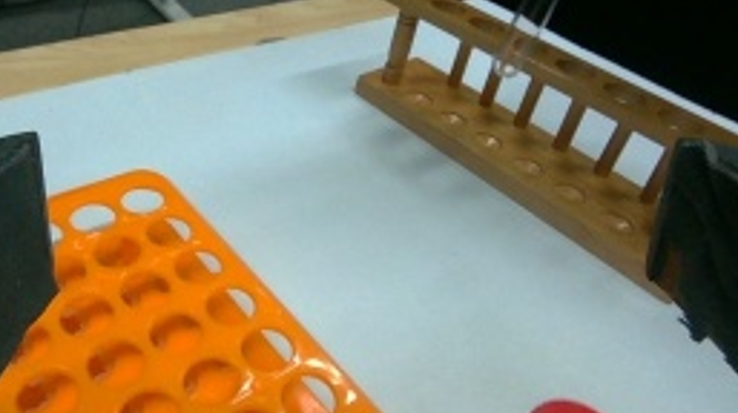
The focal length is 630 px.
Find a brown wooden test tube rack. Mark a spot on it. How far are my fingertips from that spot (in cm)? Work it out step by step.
Where the fingertips would meet: pixel (343, 177), depth ≈ 11.4 cm
Brown wooden test tube rack: pixel (567, 184), depth ≈ 37.7 cm
Forward = object depth - fingertip depth = 37.7 - 11.4 = 26.3 cm
Right of the fingertips ≈ 15.8 cm
Down from the fingertips ≈ 2.2 cm
Total distance = √(forward² + right² + down²) = √(26.3² + 15.8² + 2.2²) = 30.8 cm
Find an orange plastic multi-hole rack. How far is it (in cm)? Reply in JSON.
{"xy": [170, 382], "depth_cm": 19.8}
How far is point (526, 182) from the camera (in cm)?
37.3
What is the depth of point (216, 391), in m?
0.202
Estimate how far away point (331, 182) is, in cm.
37.3
